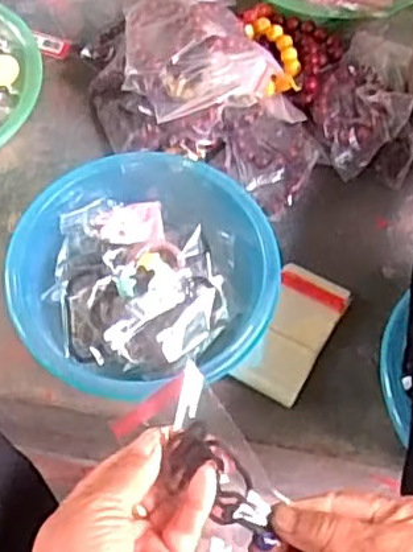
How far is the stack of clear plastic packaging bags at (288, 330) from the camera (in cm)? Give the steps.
Edge pixels: (320, 276), (261, 394)
True size ≈ 11.7 cm
Size in pixels = √((320 - 261)² + (394 - 276)²) = 132 px
Focal length ≈ 740 px
Distance from the camera = focal length · true size / size in pixels = 740 · 11.7 / 132 = 65.6 cm
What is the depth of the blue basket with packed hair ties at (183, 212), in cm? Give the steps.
Edge pixels: (3, 271), (281, 271)
True size ≈ 24.8 cm
Size in pixels = 281 - 3 = 278 px
Distance from the camera = focal length · true size / size in pixels = 740 · 24.8 / 278 = 66.0 cm
